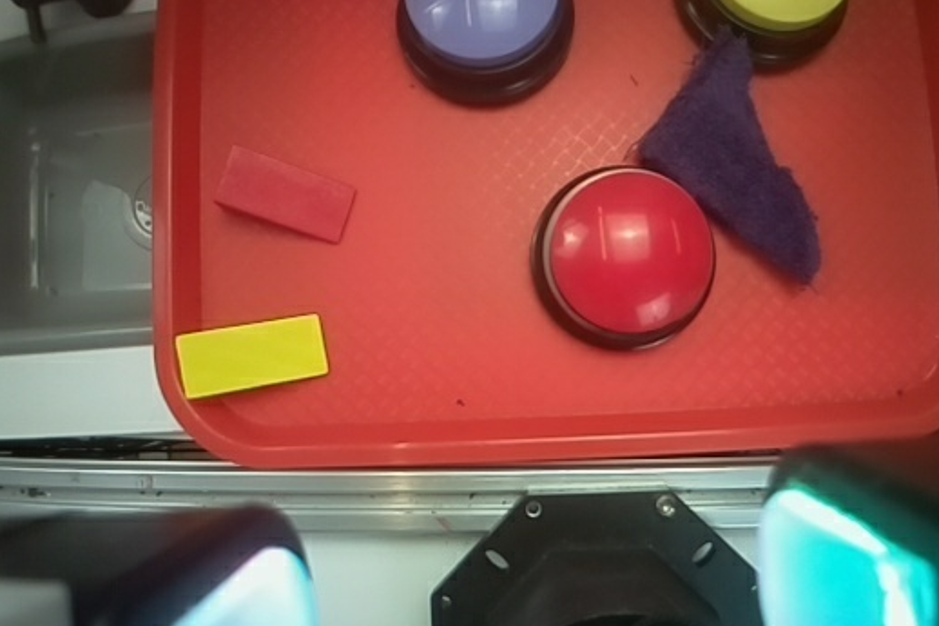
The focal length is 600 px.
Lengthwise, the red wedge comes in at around 61 millimeters.
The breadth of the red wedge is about 29 millimeters.
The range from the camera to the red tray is 296 millimeters.
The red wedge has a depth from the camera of 284 millimeters.
